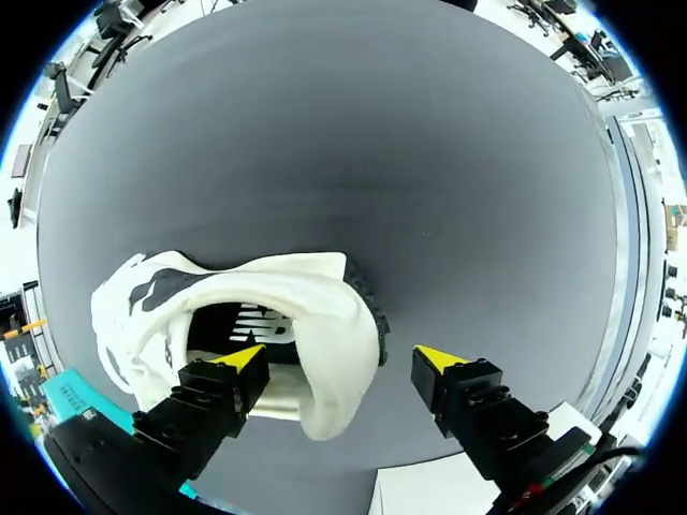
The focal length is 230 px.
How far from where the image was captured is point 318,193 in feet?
0.55

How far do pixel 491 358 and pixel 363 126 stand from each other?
0.25 meters

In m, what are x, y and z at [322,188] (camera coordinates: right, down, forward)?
(-0.014, -0.057, 0.166)

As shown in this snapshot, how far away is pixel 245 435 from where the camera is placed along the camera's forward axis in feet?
0.64

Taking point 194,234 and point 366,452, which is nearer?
point 194,234

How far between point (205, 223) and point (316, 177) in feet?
0.34

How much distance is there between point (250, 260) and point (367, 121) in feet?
0.49

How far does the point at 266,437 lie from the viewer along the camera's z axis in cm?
19.3

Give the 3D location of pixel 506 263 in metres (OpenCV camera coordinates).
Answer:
(0.155, 0.000, 0.173)

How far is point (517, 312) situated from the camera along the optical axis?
178 mm

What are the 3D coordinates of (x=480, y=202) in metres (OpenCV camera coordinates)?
(0.122, -0.053, 0.167)

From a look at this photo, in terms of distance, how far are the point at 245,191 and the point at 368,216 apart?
10.1 centimetres

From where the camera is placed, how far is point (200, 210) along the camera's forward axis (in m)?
0.17

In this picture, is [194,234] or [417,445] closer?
[194,234]

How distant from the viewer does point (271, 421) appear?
0.622 feet

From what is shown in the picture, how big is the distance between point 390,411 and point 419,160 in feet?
0.77

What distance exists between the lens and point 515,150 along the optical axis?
16.2 cm

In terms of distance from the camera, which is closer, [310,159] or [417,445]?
[310,159]

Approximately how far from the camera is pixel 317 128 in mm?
160

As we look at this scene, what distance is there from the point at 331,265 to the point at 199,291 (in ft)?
0.30

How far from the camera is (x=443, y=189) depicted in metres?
0.17
